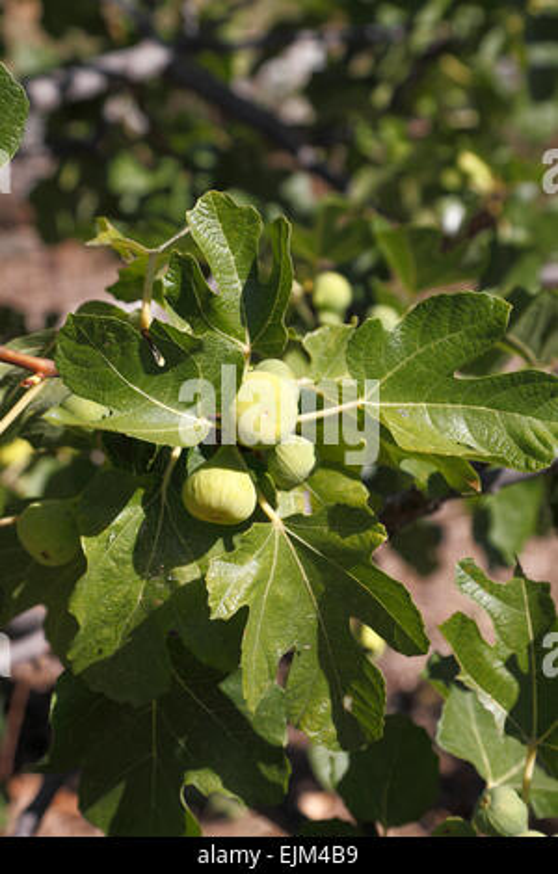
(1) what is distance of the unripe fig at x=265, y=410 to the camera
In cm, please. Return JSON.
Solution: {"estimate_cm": 66.0}
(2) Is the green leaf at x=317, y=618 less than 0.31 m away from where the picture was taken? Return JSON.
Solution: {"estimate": false}
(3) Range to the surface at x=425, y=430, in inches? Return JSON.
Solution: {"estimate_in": 27.1}
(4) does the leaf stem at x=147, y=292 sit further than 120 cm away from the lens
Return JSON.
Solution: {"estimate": false}
